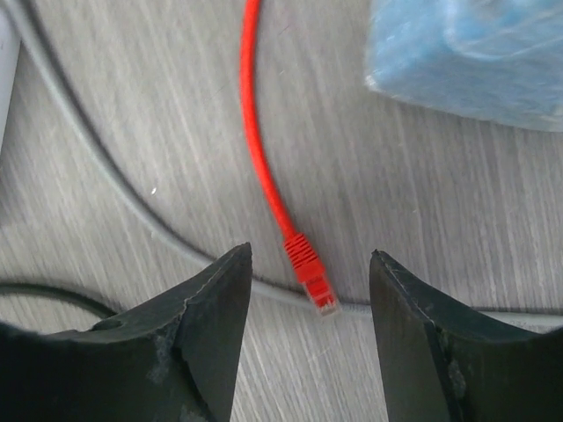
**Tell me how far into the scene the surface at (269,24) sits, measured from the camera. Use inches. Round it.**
approximately 7in

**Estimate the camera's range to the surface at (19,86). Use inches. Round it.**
approximately 7in

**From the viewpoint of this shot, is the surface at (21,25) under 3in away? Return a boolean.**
false

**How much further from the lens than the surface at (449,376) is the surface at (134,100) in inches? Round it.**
approximately 5in

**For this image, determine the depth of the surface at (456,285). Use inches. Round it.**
approximately 8in

